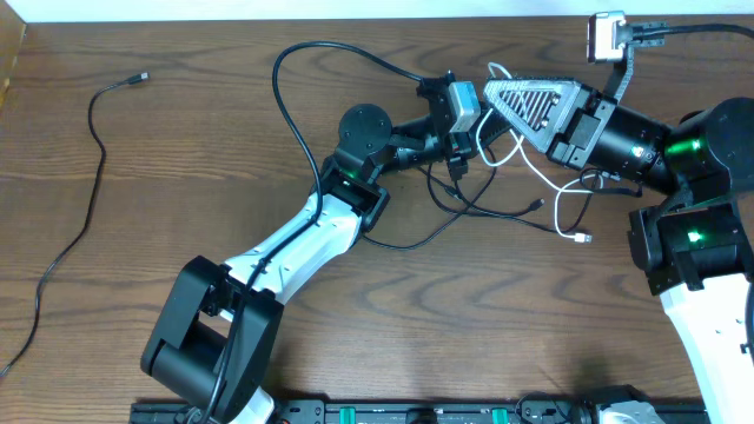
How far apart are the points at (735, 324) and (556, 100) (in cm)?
23.1
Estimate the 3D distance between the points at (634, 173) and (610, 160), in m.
0.02
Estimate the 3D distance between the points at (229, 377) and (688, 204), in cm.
40.1
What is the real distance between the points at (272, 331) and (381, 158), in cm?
22.4
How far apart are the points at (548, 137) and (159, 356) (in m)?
0.39
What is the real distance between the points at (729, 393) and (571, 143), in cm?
22.9
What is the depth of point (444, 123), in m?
0.62
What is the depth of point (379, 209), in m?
0.64
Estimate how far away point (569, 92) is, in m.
0.47
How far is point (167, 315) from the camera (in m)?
0.46
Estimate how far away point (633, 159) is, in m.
0.47
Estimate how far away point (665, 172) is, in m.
0.46
